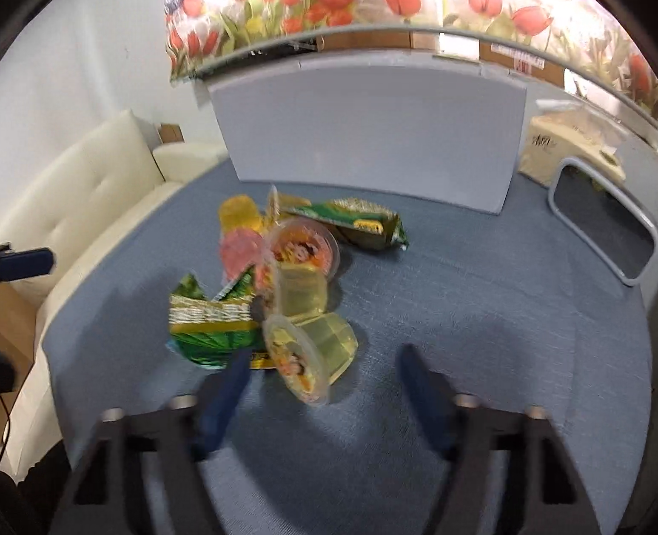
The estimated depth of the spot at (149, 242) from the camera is 23.1cm.
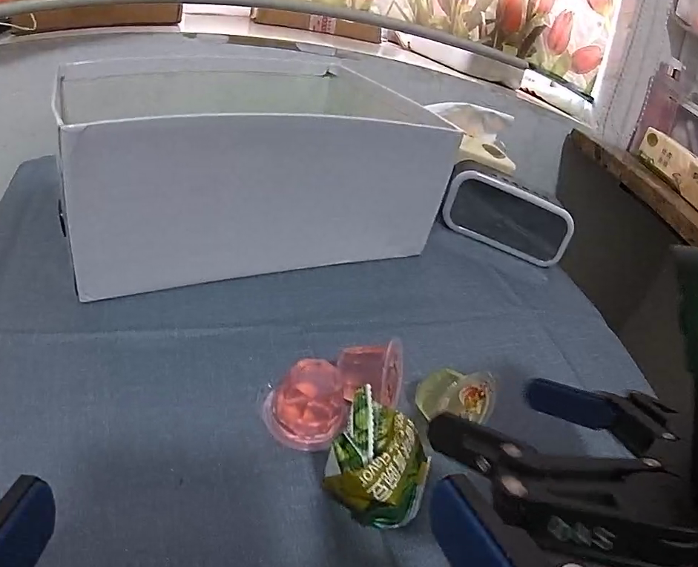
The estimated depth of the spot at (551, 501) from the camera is 12.5cm.
